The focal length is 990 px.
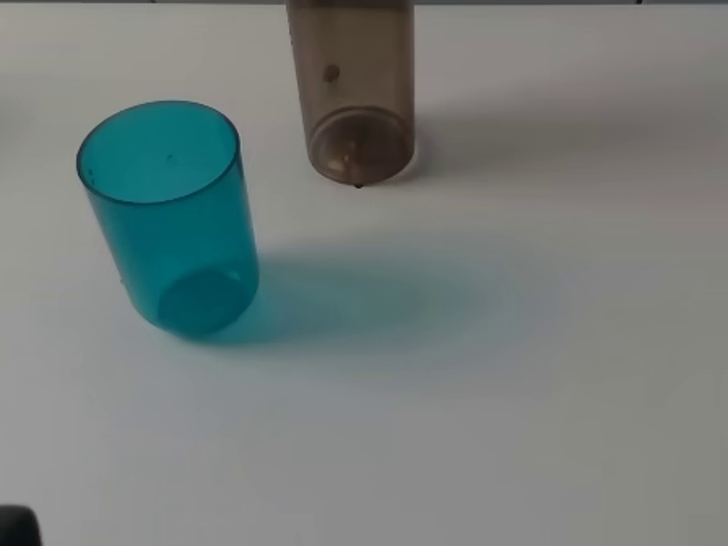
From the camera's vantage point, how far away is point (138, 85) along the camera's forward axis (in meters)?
0.625

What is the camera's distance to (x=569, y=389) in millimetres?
446

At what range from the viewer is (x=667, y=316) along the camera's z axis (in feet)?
1.556

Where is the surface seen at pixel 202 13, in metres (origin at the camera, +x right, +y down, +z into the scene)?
(-0.110, -0.176, 0.683)

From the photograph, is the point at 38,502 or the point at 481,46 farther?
the point at 481,46

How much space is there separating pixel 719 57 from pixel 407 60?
0.746 feet

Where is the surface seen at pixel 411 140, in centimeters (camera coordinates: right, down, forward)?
(2.7, -7.5, 56.3)

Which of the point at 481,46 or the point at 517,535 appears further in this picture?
the point at 481,46

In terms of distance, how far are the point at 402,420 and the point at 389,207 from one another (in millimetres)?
142

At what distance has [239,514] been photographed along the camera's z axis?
1.341 feet

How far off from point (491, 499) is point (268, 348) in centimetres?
12.9

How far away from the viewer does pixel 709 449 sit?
42.1 cm

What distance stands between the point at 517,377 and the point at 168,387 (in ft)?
0.524

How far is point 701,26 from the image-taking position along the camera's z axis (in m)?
0.647

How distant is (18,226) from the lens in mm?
536

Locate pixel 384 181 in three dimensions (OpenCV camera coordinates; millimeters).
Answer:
(11, -52, 555)

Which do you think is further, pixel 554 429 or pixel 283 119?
pixel 283 119

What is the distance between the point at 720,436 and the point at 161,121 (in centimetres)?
28.5

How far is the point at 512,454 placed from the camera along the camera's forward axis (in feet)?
1.389

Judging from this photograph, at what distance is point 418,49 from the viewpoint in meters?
0.636

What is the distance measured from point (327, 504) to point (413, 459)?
0.042 meters
